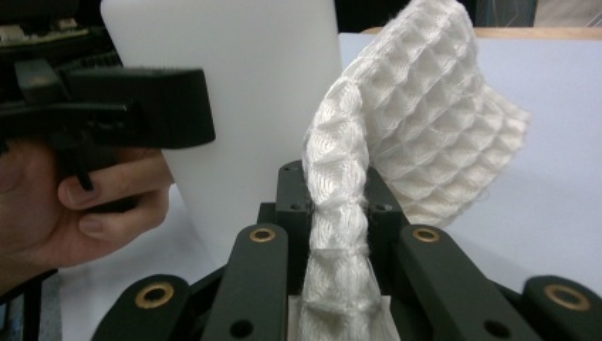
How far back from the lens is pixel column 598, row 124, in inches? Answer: 8.4
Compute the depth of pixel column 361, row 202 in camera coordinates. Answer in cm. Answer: 8.0
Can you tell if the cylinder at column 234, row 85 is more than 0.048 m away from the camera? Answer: yes
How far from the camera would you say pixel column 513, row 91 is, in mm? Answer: 272
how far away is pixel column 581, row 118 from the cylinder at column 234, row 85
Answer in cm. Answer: 25.1
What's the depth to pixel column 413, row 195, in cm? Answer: 12.4
